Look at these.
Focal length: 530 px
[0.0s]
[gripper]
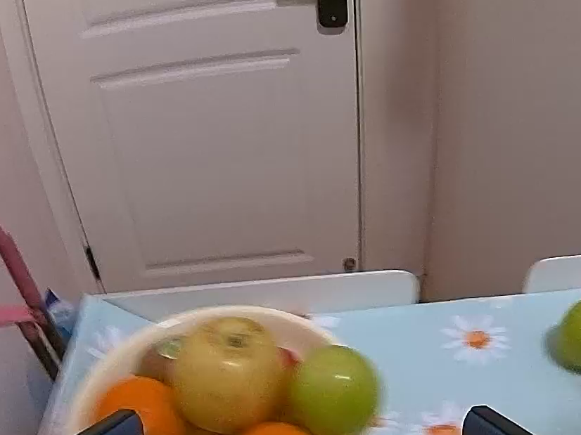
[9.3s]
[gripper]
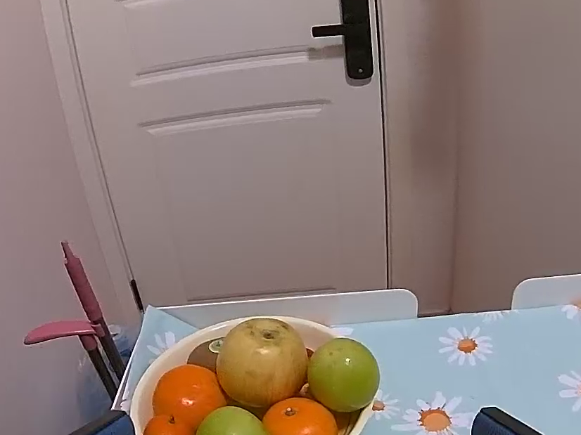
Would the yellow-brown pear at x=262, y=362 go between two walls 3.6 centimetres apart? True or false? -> False
